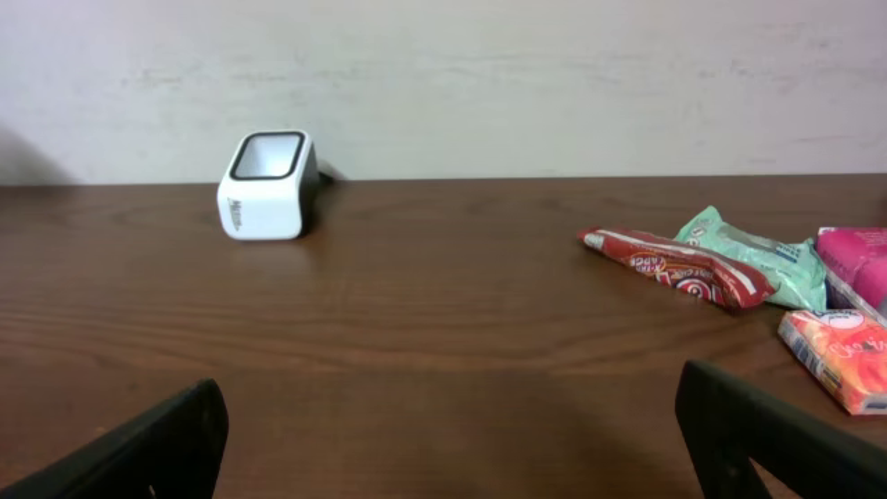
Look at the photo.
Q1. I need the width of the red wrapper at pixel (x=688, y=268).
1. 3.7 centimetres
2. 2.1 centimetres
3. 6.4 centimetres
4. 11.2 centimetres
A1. 1

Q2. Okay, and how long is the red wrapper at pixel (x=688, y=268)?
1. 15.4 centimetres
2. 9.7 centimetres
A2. 1

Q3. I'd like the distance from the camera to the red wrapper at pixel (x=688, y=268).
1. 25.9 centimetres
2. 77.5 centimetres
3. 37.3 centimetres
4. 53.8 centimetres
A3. 3

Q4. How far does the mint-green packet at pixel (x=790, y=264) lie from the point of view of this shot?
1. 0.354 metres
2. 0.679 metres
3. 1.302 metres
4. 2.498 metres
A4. 1

